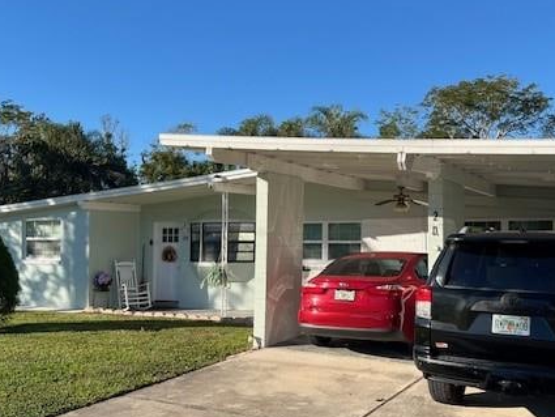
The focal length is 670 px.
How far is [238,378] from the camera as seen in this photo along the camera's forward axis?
25.5 ft

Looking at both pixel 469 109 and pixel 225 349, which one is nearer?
pixel 225 349

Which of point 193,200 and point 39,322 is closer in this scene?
point 39,322

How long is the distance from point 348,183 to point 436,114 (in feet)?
88.9

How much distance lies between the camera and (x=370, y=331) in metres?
8.41

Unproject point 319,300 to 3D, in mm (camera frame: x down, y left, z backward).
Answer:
(1221, -561, -8923)

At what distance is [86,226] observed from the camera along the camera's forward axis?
620 inches

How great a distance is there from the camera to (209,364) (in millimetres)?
8603

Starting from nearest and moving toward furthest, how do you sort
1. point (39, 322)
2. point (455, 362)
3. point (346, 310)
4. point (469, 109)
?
point (455, 362) < point (346, 310) < point (39, 322) < point (469, 109)

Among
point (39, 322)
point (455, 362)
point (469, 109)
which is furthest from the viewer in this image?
point (469, 109)

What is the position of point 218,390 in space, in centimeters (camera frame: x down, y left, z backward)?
(194, 63, -721)

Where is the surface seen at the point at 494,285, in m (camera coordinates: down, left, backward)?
(0.66, -1.84, -5.59)

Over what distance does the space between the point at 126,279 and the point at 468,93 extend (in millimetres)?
26090

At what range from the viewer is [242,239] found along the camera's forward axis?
50.1ft

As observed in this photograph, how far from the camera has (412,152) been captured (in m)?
8.14

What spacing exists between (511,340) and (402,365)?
10.6 ft

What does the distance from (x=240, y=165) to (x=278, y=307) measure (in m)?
2.36

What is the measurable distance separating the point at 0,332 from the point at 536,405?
29.0 ft

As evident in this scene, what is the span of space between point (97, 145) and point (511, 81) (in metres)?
22.6

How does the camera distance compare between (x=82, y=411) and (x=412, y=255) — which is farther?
(x=412, y=255)

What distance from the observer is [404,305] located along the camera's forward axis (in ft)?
27.7

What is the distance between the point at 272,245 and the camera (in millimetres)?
10112

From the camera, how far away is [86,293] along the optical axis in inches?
621
